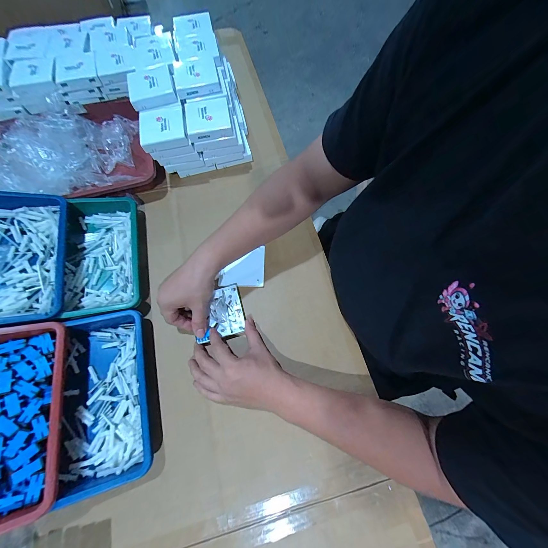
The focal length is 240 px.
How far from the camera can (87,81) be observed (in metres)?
0.50

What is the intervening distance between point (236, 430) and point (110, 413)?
0.20 m

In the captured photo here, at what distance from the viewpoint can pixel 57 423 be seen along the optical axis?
1.066 ft

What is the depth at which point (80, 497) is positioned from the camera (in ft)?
0.99

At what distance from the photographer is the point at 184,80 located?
0.47m

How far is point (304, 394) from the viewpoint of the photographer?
0.33 metres

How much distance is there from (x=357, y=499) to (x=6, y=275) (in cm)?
63.9

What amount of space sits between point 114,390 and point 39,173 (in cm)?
45.3

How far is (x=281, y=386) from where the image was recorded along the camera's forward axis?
13.23 inches

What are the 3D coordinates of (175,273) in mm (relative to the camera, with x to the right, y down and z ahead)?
(-150, 0, 357)

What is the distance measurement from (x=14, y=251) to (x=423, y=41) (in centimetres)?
61.4

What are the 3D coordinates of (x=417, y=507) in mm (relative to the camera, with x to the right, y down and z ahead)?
(202, 329, 331)

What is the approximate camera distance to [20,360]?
0.34 meters

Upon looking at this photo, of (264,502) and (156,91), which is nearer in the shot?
(264,502)

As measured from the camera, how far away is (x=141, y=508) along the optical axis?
1.100 ft

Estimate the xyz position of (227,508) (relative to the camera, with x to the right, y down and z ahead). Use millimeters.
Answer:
(-67, 336, 337)

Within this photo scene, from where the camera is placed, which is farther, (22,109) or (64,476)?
(22,109)

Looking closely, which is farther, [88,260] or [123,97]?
[123,97]

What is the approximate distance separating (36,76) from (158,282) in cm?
50.8

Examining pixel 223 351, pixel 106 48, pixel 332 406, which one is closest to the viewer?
pixel 332 406

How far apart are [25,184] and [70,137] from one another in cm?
13.2

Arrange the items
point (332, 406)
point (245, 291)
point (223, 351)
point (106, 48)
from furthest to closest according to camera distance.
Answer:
1. point (106, 48)
2. point (245, 291)
3. point (223, 351)
4. point (332, 406)

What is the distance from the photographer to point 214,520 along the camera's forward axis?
1.089 feet
